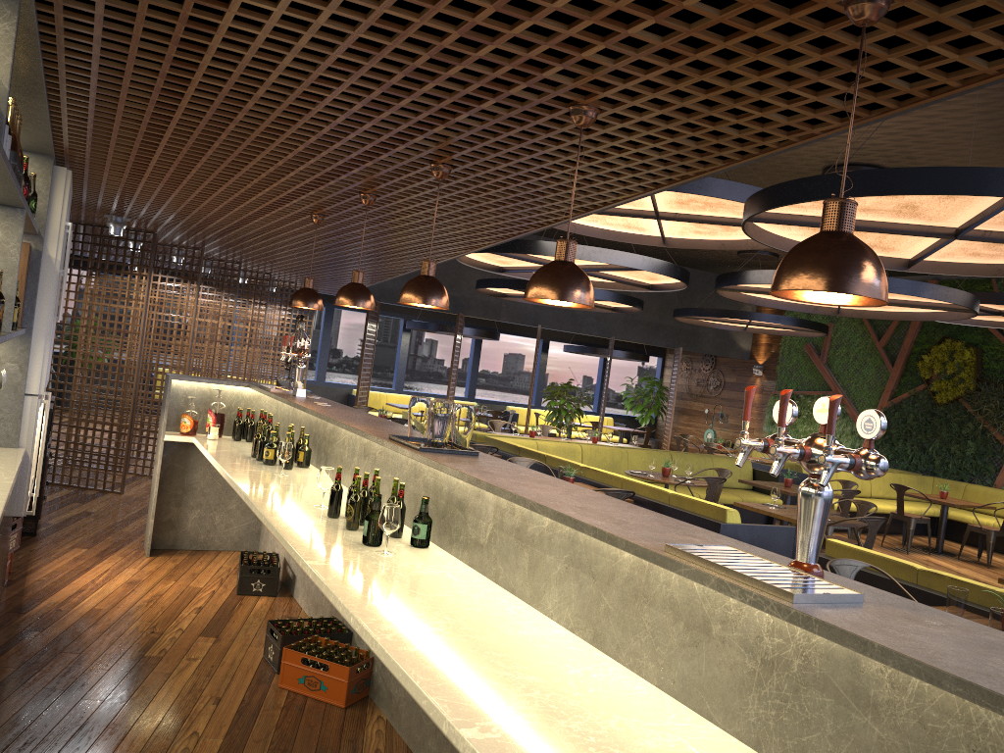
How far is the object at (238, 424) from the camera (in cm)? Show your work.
Endpoints: (240, 407), (236, 441)
True size: about 27.2 cm
Size in pixels = sqrt((240 - 236)^2 + (441 - 407)^2) = 34 px
Focal length: about 870 px
Distance = focal length * true size / size in pixels = 870 * 27.2 / 34 = 696.0 cm
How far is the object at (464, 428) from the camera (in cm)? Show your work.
Endpoints: (466, 402), (463, 447)
True size: about 19.3 cm
Size in pixels = sqrt((466 - 463)^2 + (447 - 402)^2) = 45 px
Distance = focal length * true size / size in pixels = 870 * 19.3 / 45 = 373.1 cm
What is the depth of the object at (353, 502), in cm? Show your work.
Endpoints: (355, 474), (351, 530)
True size: about 26.4 cm
Size in pixels = sqrt((355 - 351)^2 + (530 - 474)^2) = 56 px
Distance = focal length * true size / size in pixels = 870 * 26.4 / 56 = 410.1 cm
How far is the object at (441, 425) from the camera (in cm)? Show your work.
Endpoints: (441, 399), (436, 447)
True size: about 20.6 cm
Size in pixels = sqrt((441 - 436)^2 + (447 - 399)^2) = 48 px
Distance = focal length * true size / size in pixels = 870 * 20.6 / 48 = 373.4 cm
